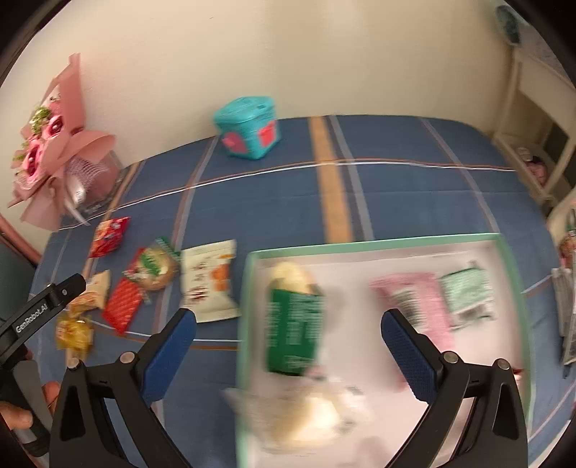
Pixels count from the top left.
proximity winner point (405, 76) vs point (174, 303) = Point (174, 303)
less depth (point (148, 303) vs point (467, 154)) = Point (148, 303)
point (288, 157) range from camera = 32.5 centimeters
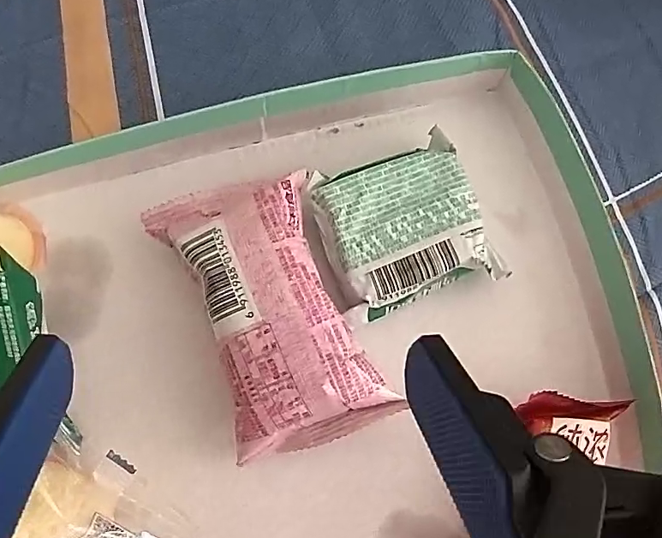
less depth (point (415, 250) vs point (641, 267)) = Point (415, 250)
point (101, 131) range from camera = 23.1 centimeters
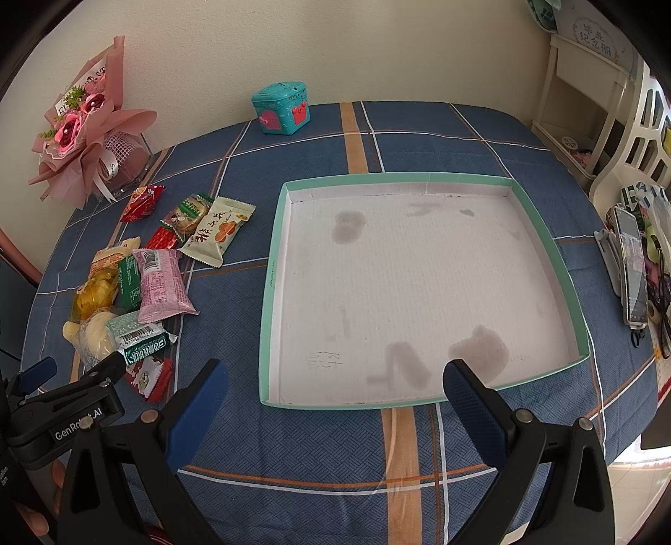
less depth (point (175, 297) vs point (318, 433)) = Point (318, 433)
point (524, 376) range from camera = 17.6 centimeters
